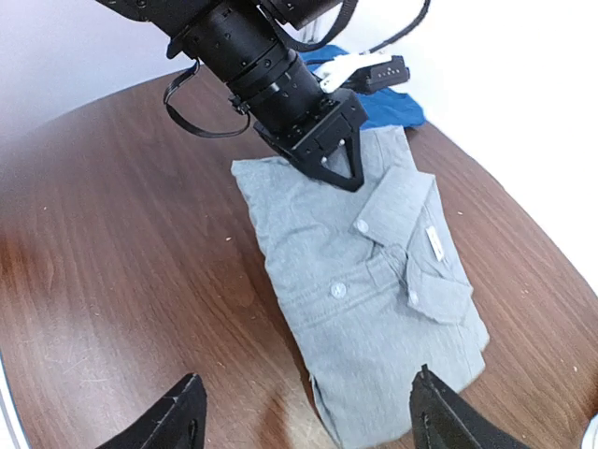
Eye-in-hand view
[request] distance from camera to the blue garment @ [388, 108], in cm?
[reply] Around 47.7 centimeters.
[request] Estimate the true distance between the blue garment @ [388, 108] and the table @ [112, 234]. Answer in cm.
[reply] Around 43.4 centimeters.
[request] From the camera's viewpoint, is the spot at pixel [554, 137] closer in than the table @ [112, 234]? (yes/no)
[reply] No.
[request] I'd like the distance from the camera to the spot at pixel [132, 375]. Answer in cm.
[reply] Around 22.9 centimeters.
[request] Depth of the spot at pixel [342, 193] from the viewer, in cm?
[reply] Around 28.7 centimeters.
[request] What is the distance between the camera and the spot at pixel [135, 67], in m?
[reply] Around 0.462 meters.
